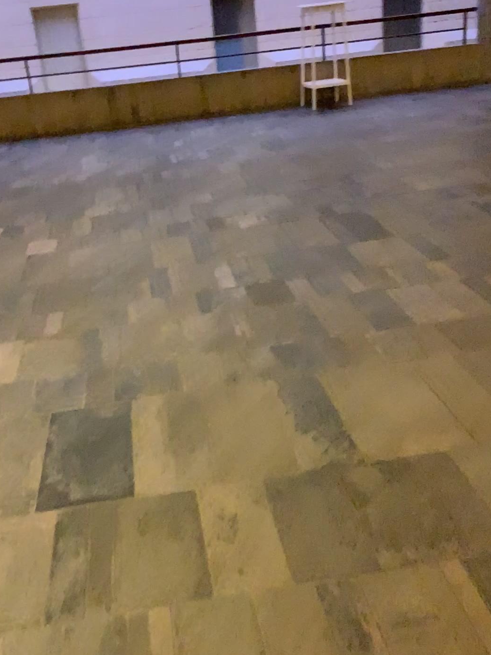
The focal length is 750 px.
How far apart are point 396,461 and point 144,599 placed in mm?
891

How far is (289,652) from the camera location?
5.61ft

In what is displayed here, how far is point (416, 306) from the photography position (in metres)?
3.40

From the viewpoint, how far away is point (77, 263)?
445cm

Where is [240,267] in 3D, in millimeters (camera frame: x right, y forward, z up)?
(-29, 4123, 332)

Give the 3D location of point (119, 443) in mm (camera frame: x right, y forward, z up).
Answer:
(-426, 2553, -395)

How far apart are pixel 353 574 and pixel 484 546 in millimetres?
347

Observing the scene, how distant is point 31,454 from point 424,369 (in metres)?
1.45

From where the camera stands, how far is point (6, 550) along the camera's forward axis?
6.82 ft

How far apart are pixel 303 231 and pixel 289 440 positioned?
2.36 metres

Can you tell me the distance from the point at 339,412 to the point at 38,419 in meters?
1.09

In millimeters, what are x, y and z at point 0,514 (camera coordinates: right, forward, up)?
(-731, 2229, -557)

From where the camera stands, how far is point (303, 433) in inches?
99.7

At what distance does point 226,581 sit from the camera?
1.92 m

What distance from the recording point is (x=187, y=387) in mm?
2879

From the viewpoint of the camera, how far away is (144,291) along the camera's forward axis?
3915 millimetres

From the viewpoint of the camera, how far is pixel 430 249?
4.09 meters

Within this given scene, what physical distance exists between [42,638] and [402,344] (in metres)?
1.81
